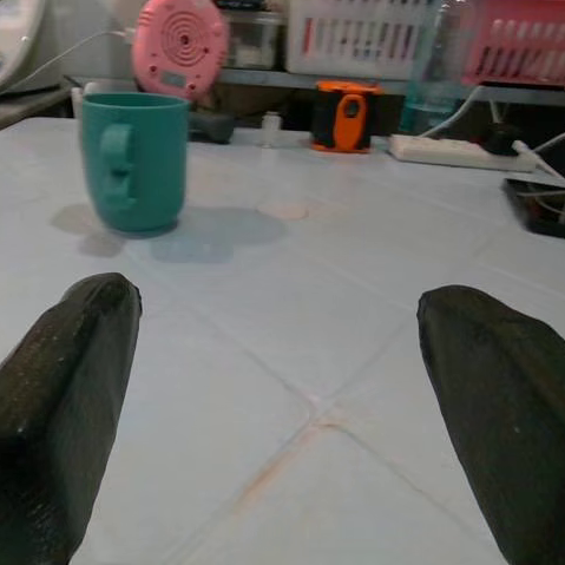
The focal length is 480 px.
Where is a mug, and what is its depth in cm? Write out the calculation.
Location: (135, 133)
Edge pixels: (84, 162), (185, 162)
Size in pixels = 185 − 84 = 101 px
Actual size ≈ 7.2 cm
Depth = focal length × actual size ÷ size in pixels = 480 × 7.2 ÷ 101 = 34.2 cm
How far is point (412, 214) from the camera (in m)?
0.452
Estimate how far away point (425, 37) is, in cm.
70.4
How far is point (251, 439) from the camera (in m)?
0.196
